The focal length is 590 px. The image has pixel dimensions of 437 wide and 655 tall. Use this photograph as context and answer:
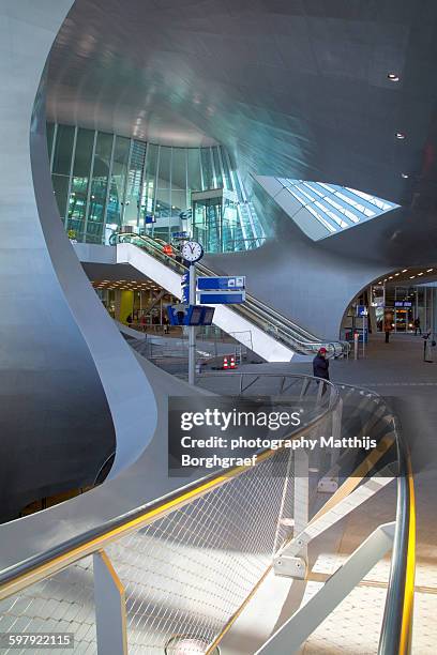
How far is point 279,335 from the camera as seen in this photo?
24.9m

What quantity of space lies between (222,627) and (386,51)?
9.44 meters

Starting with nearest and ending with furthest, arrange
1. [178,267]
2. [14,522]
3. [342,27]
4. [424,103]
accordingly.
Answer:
[14,522] < [342,27] < [424,103] < [178,267]

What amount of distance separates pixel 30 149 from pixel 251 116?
7353mm

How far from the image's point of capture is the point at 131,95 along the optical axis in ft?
87.7

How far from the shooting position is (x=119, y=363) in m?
10.0

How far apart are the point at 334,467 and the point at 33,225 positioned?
7.54m

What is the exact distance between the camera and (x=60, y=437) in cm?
1406

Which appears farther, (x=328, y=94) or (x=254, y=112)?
(x=254, y=112)

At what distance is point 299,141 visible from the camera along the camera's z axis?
16.8 meters

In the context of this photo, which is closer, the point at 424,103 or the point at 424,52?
the point at 424,52

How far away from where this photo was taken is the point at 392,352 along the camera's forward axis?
101ft

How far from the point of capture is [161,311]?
57.3 metres

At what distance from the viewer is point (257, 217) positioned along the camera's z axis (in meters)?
39.0

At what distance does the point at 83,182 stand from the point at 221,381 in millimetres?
27678

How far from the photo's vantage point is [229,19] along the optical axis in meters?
10.8

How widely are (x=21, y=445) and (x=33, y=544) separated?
762 centimetres

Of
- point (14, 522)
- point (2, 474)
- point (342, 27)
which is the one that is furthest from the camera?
point (2, 474)

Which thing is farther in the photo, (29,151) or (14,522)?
(29,151)

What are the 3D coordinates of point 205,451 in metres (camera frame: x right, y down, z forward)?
(-0.22, 1.99, 9.50)

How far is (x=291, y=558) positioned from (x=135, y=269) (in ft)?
105

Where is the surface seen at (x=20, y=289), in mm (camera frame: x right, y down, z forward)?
(-3838, -738, 11453)

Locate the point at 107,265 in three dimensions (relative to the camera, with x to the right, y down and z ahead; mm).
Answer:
(-6709, -3727, 35688)
